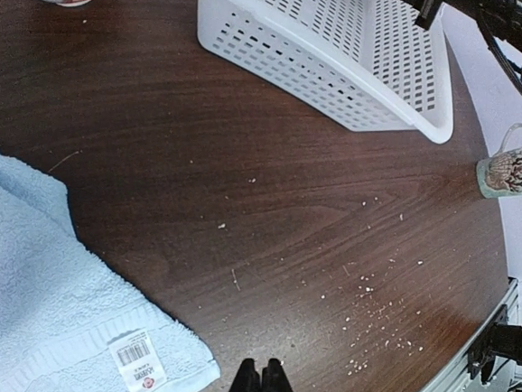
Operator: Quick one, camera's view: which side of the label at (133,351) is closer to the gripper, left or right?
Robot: right
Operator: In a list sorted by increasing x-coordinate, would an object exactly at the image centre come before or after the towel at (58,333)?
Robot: after
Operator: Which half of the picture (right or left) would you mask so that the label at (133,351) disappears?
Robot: left
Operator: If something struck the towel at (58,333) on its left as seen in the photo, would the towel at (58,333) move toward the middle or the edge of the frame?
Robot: the middle
